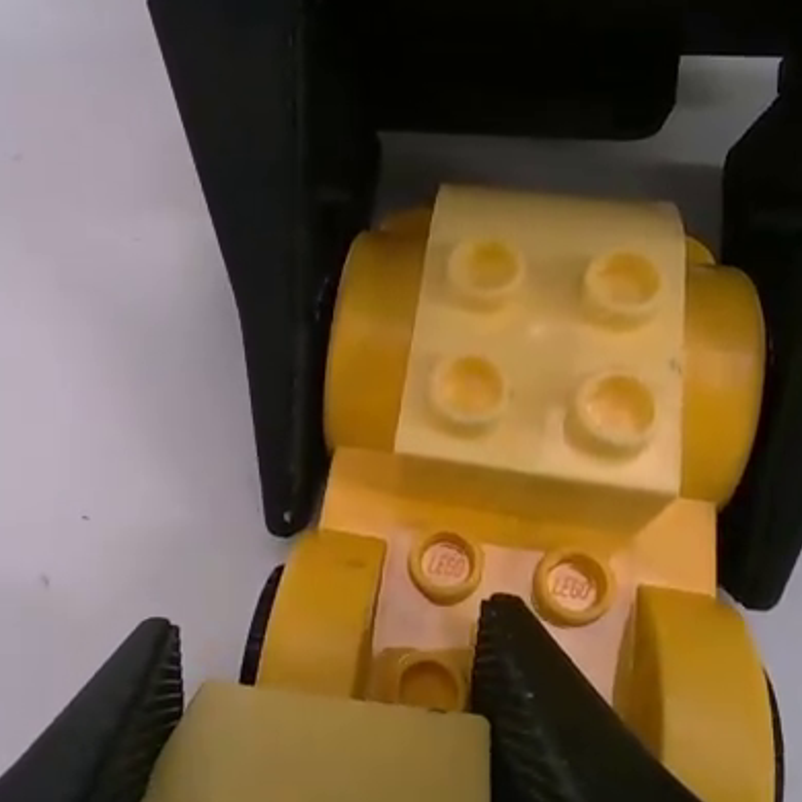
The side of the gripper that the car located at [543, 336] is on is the right.
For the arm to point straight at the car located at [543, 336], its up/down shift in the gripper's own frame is three centimetres up.
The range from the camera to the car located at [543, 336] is ten centimetres.
